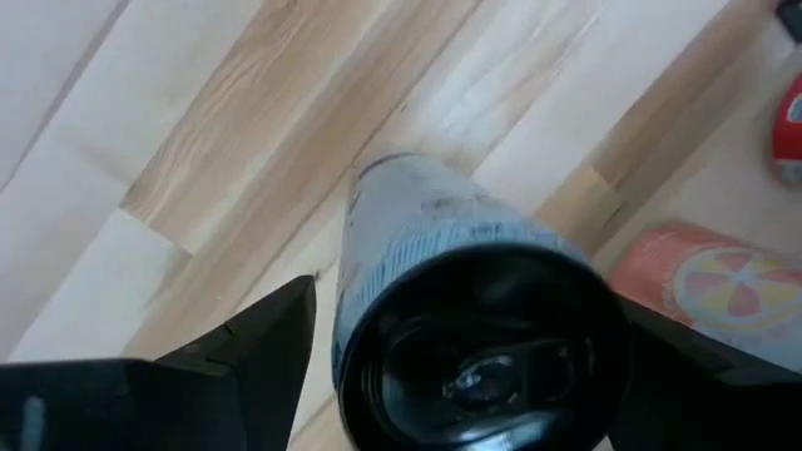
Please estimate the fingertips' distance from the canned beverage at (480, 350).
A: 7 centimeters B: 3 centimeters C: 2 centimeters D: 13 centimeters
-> B
